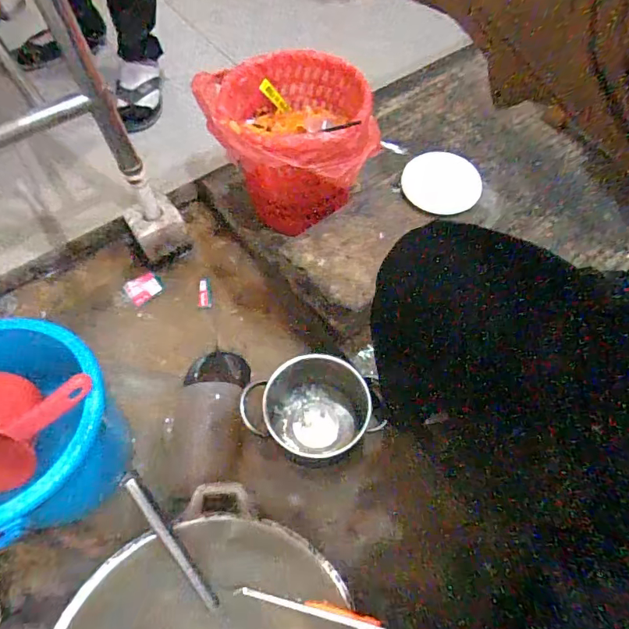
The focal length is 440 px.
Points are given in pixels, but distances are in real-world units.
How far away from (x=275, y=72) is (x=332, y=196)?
0.248 meters

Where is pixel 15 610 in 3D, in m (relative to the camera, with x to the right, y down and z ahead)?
(-0.435, 0.431, 0.645)

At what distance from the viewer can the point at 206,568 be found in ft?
2.043

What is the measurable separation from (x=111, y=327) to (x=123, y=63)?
2.228ft

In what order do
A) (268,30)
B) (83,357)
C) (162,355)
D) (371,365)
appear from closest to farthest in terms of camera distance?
1. (83,357)
2. (371,365)
3. (162,355)
4. (268,30)

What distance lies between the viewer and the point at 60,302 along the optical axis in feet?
2.994

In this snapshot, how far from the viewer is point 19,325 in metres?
0.618

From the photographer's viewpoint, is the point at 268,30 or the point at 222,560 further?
the point at 268,30

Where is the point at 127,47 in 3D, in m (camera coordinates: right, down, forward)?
(-0.546, -0.780, 1.294)

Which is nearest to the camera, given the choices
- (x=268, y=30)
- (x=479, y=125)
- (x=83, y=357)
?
(x=83, y=357)

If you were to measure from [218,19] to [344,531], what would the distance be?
4.310 ft

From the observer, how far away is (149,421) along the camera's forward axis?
782 mm

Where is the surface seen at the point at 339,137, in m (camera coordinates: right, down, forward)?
(0.039, -0.280, 0.702)

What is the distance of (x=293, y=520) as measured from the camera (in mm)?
687

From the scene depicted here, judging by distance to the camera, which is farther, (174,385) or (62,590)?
(174,385)

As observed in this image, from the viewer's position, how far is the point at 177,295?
0.935m

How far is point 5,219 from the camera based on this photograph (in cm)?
95.2

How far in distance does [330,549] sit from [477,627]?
0.214 m

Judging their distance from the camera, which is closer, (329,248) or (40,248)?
(329,248)

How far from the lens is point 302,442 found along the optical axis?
0.793 meters

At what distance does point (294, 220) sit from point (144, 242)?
307mm

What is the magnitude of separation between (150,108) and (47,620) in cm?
108.2

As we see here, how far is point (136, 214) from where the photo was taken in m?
0.908
